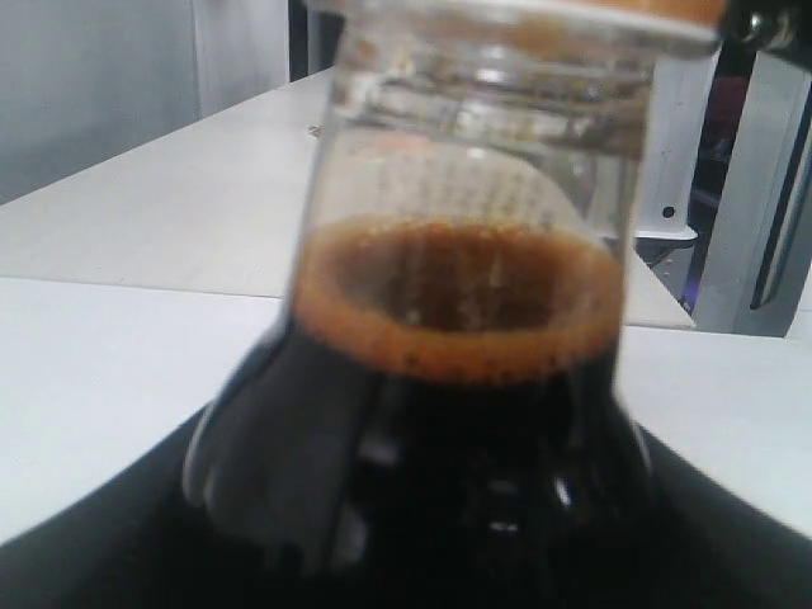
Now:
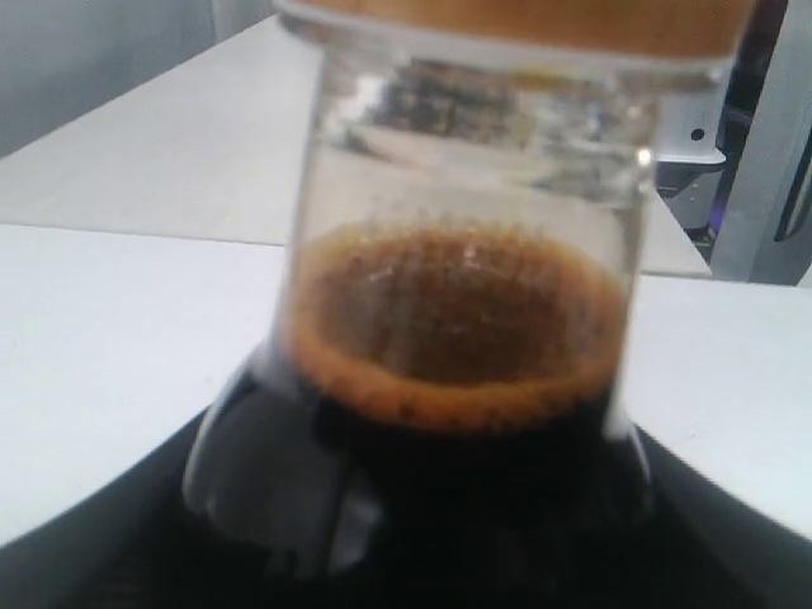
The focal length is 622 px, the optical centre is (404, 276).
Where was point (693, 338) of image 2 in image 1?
[683, 382]
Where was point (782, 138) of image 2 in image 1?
[751, 210]
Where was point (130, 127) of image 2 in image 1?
[111, 185]
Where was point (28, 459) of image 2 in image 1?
out of view
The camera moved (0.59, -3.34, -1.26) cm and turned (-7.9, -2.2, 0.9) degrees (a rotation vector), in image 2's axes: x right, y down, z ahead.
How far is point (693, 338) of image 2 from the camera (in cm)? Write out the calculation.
In image 1: (683, 382)
Lens distortion: small
With the camera's turn undone = (683, 382) rotated by (7.9, 2.2, -0.9) degrees = (709, 292)
Parallax in y = 292 - 338 = -46 px
Pixels from centre = 292 - 276 = 16 px
Depth = (focal length × move down - pixels from centre × move ahead) / parallax = (622 × (-3.34) - 16 × (-1.26)) / (-46) = (-2077.48 - (-20.16)) / (-46) = -2057.32 / (-46) = 44.7 cm
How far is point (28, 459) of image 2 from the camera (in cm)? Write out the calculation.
In image 1: out of view, so can't triangulate
Depth ≈ 32.6 cm
